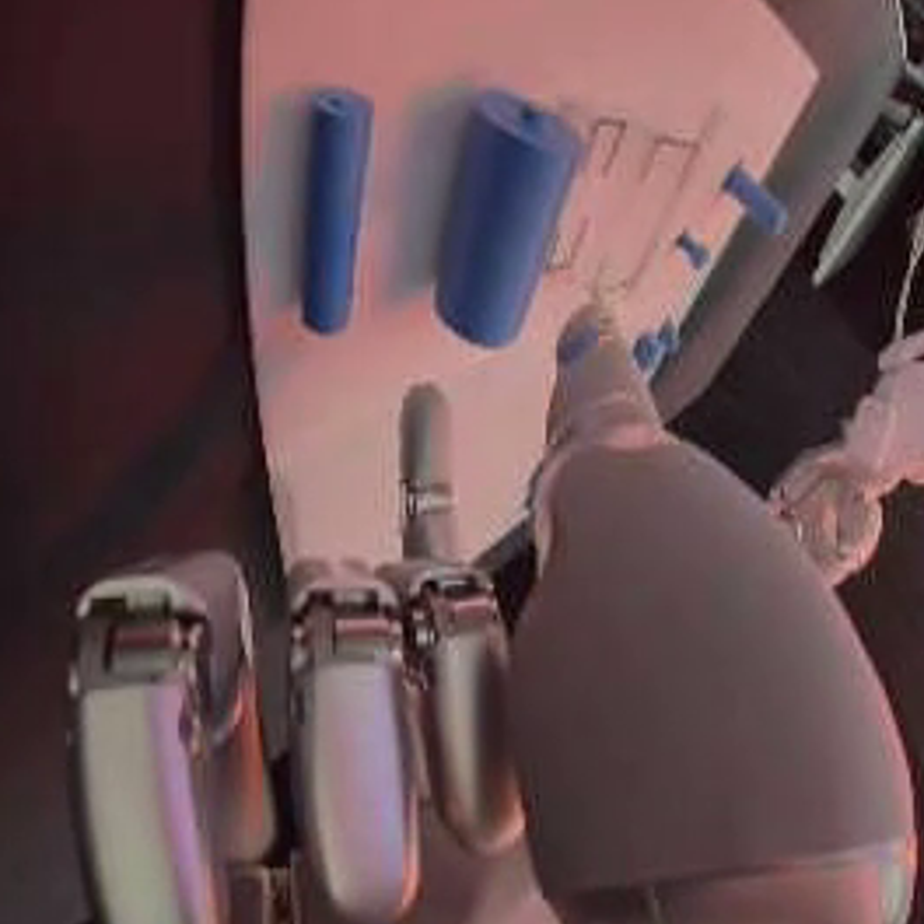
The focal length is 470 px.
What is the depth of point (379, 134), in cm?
10.4
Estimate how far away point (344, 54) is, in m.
0.083
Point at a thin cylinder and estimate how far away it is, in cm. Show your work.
Location: (330, 204)
Edges: (322, 334), (342, 93)
Size in pixels = √((342 − 322)² + (334 − 93)²) = 242 px
Real size ≈ 4.8 cm
Distance = focal length × real size ÷ size in pixels = 470 × 4.8 ÷ 242 = 9.3 cm
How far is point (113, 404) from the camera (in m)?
0.095
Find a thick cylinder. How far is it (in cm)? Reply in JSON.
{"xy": [505, 218], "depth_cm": 12.1}
